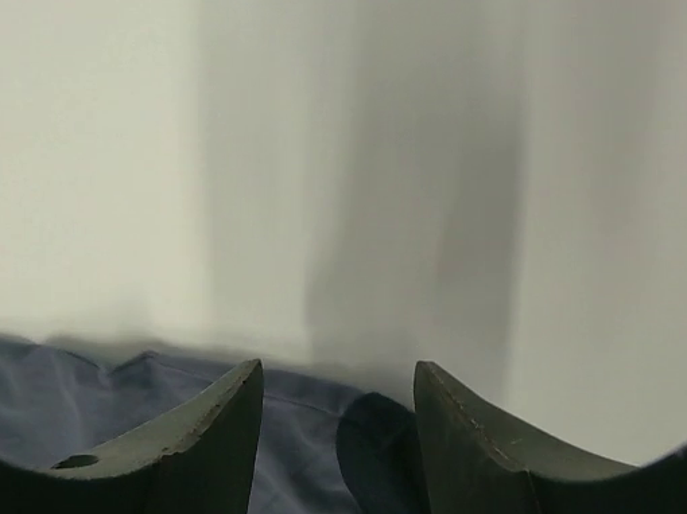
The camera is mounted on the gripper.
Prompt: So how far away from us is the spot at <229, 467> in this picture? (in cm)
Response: 9.7 centimeters.

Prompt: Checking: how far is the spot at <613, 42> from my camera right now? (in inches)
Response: 6.2 inches.

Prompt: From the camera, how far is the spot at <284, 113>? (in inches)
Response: 7.6 inches.

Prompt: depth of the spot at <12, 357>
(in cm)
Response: 25.2 centimeters.

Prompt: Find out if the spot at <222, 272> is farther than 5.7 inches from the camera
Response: Yep.

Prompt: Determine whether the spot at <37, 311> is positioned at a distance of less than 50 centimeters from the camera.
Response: Yep.

